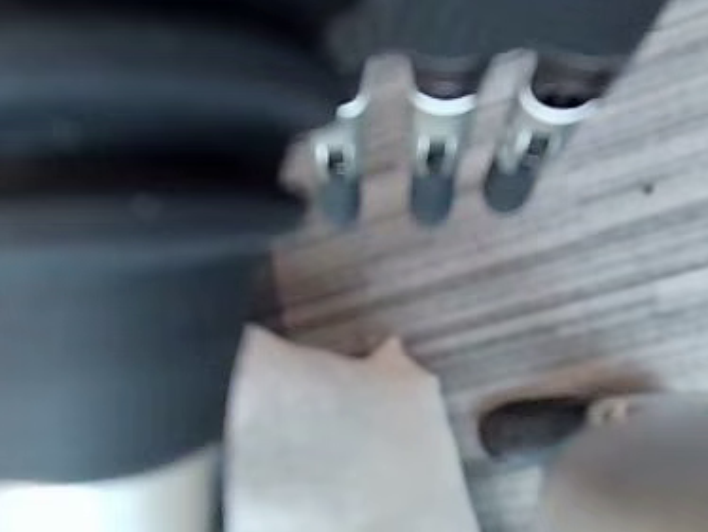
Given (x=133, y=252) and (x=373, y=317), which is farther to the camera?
(x=373, y=317)

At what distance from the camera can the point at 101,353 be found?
68mm

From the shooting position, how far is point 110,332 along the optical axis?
0.219 ft

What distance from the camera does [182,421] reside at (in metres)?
0.083

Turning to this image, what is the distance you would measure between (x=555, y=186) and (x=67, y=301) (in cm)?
59.5

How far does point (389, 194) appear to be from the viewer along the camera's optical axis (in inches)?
25.49

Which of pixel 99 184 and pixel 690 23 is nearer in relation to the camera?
pixel 99 184

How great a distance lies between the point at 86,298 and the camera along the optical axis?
0.064m

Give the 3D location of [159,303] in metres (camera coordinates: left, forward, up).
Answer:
(0.023, 0.067, -0.004)

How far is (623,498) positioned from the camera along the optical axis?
0.167 metres

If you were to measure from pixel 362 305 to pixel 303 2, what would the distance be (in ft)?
1.891

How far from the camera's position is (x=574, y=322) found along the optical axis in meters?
0.563

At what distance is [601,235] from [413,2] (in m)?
0.550

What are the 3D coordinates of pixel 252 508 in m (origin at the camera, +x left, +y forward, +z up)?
(0.054, 0.286, -0.128)

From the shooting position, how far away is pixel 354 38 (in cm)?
7.4

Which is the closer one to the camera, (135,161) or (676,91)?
(135,161)

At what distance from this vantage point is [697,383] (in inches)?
20.84

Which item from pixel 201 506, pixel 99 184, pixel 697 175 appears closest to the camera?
pixel 99 184

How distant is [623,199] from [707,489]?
47.9 cm

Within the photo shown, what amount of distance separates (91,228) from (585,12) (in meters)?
0.072

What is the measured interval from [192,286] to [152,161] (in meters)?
0.015

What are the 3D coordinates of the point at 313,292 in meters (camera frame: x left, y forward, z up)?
(0.047, 0.652, -0.031)

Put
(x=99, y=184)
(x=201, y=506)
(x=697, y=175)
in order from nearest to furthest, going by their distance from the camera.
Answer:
(x=99, y=184) → (x=201, y=506) → (x=697, y=175)
